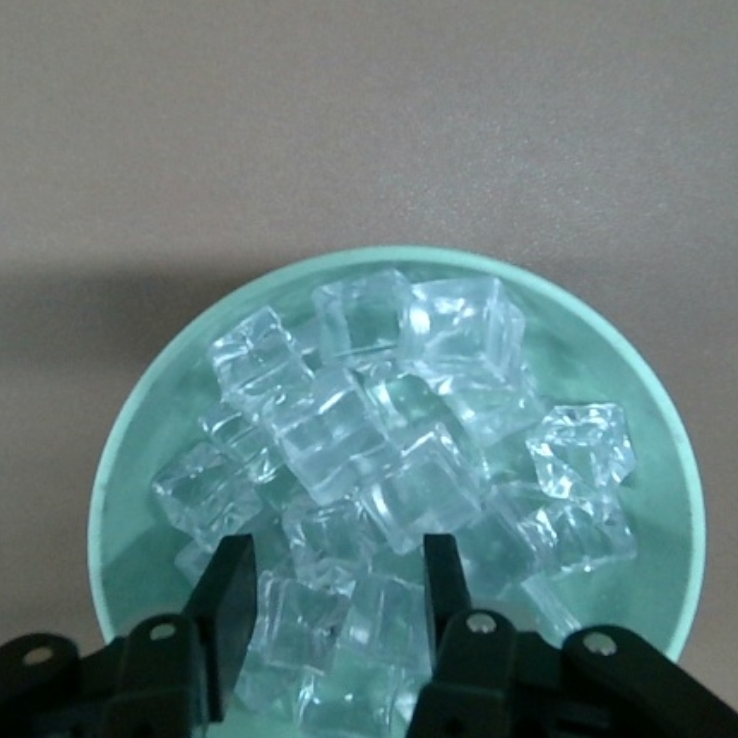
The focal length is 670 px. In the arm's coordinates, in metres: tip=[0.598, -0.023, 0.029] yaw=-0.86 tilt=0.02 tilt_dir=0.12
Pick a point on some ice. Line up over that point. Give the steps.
Ice: at (410, 463)
Where the gripper would land: (339, 542)
Gap right in the image ≈ 0.020 m
Gap up in the image ≈ 0.021 m
Image right, in the arm's axes = (cos(yaw), sin(yaw)) = (cos(-0.86), sin(-0.86)) = (0.652, -0.758)
Image up, in the arm's axes = (-sin(yaw), cos(yaw)) = (0.758, 0.652)
Move = gap right × image right + gap up × image up = 0.020 × (0.652, -0.758) + 0.021 × (0.758, 0.652) = (0.029, -0.001) m
Goal = tip + move = (0.598, -0.023) + (0.029, -0.001) = (0.627, -0.024) m
Distance to move = √(0.029² + (-0.001)²) = 0.029 m
Lined up to begin with (within 0.02 m)? 0.029 ≥ 0.02, so no
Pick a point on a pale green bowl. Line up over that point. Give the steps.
Pale green bowl: at (663, 432)
Where the gripper would land: (339, 542)
Gap right in the image ≈ 0.073 m
Gap up in the image ≈ 0.039 m
Image right, in the arm's axes = (cos(yaw), sin(yaw)) = (cos(-0.86), sin(-0.86)) = (0.652, -0.758)
Image up, in the arm's axes = (-sin(yaw), cos(yaw)) = (0.758, 0.652)
Move = gap right × image right + gap up × image up = 0.073 × (0.652, -0.758) + 0.039 × (0.758, 0.652) = (0.077, -0.030) m
Goal = tip + move = (0.598, -0.023) + (0.077, -0.030) = (0.675, -0.053) m
Distance to move = √(0.077² + (-0.030)²) = 0.083 m
Lined up to begin with (within 0.02 m)? 0.083 ≥ 0.02, so no
